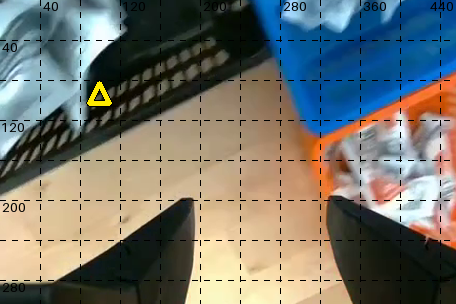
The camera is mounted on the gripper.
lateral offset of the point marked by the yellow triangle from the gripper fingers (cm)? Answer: left by 7.3 cm
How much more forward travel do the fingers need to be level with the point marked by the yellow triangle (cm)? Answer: 6.8 cm
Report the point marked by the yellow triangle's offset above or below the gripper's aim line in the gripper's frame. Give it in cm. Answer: up by 2.4 cm
